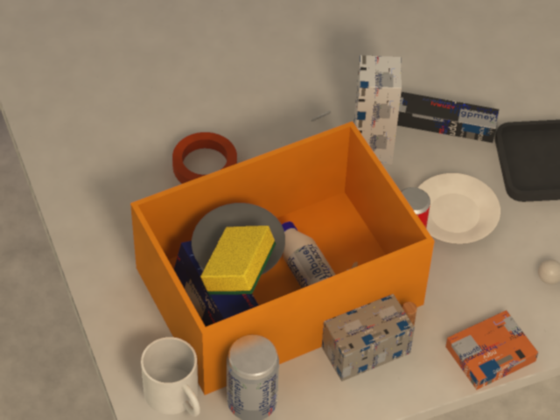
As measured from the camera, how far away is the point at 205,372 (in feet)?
7.53

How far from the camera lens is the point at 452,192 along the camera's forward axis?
8.492 feet

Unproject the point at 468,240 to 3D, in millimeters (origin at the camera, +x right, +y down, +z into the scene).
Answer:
(304, 49, 2514)

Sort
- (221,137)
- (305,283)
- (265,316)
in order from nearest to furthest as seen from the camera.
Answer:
(265,316), (305,283), (221,137)

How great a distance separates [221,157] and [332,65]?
0.29 m

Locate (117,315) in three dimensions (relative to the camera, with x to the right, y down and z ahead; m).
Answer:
(-0.253, 0.164, 2.431)

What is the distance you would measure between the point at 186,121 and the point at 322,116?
234mm

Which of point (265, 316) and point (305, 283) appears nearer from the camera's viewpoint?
point (265, 316)

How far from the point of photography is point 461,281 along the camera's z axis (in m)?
2.48

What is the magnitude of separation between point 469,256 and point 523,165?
8.50 inches

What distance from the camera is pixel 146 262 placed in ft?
7.87

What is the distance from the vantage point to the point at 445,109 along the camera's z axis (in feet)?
8.70

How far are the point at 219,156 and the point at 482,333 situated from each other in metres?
0.55

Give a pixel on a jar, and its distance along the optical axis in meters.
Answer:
[252,377], 2.222 meters

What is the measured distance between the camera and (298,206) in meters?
2.55

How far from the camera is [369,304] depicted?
2.37m

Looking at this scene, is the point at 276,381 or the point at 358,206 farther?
the point at 358,206

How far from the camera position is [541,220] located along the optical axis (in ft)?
8.41
